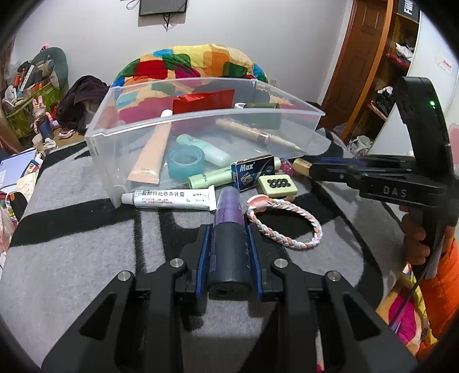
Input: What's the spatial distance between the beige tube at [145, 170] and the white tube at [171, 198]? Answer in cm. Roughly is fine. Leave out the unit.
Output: 3
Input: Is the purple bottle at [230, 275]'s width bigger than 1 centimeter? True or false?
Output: true
